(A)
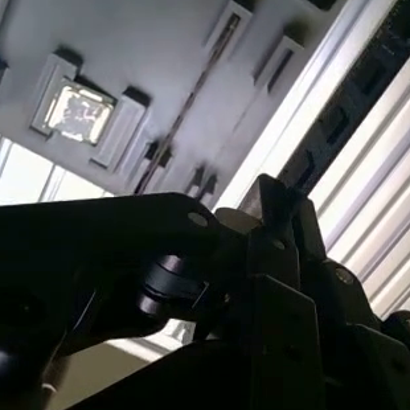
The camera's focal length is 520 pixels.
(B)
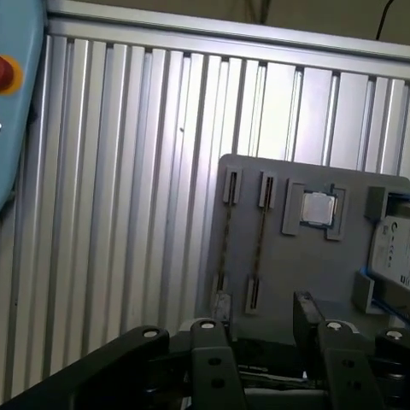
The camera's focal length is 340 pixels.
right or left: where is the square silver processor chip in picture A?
Left.

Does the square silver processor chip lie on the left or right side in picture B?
Right.

